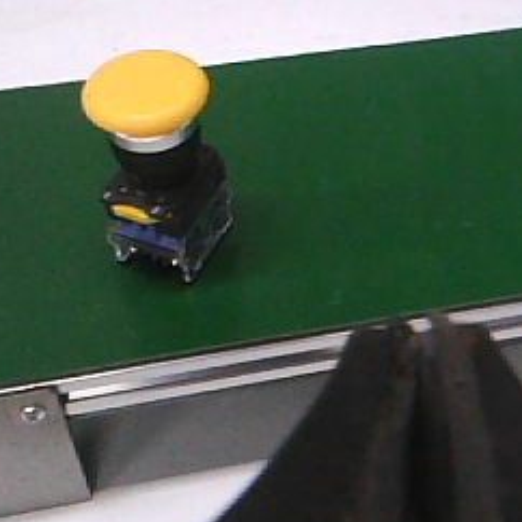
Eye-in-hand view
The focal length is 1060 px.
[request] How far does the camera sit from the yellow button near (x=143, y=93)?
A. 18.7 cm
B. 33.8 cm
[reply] B
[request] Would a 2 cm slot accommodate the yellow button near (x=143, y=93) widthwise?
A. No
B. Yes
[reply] A
